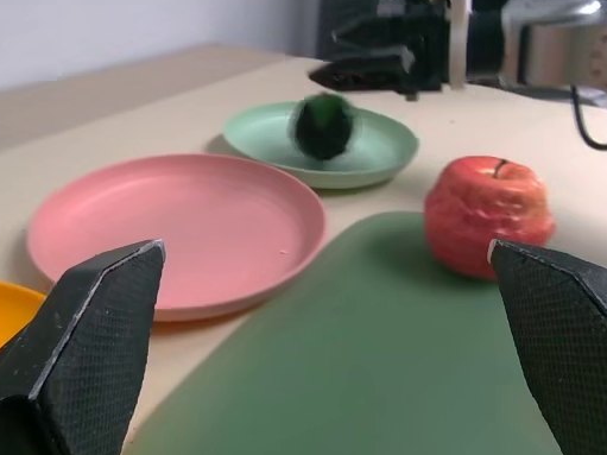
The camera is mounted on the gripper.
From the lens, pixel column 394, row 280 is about 29.7 cm away.
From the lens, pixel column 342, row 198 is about 39.2 cm away.
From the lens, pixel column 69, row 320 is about 6.4 cm away.
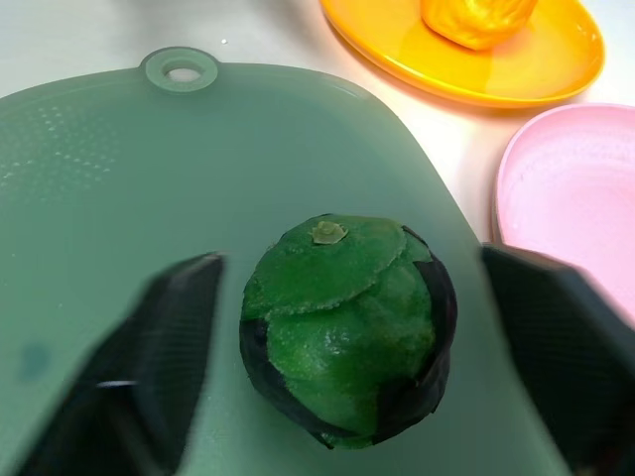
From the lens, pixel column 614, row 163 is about 22.5 cm away.
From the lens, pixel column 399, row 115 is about 22.6 cm away.
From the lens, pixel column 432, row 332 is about 8.4 cm away.
